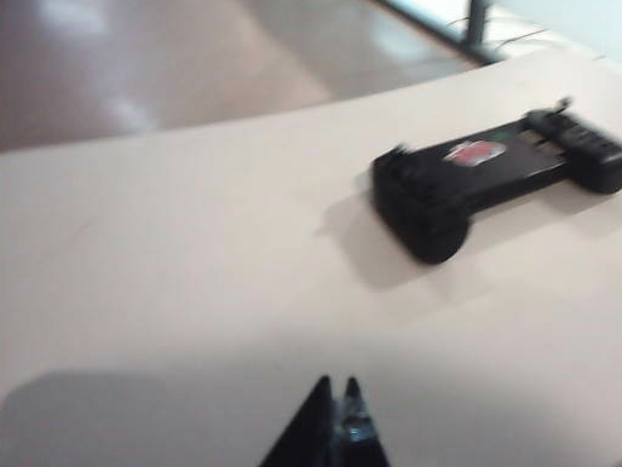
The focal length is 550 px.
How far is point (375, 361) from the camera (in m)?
0.339
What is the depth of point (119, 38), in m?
2.703
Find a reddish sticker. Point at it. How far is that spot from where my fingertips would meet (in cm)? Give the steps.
Where the fingertips would meet: at (335, 398), depth ≈ 9.5 cm
Reddish sticker: at (468, 153), depth ≈ 48.2 cm
Ahead = object depth − fingertip depth = 48.2 − 9.5 = 38.7 cm
Right of the fingertips ≈ 7.9 cm
Down from the fingertips ≈ -6.0 cm
Total distance = √(ahead² + right² + down²) = √(38.7² + 7.9² + (-6.0)²) = 40.0 cm
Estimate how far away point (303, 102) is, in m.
2.193
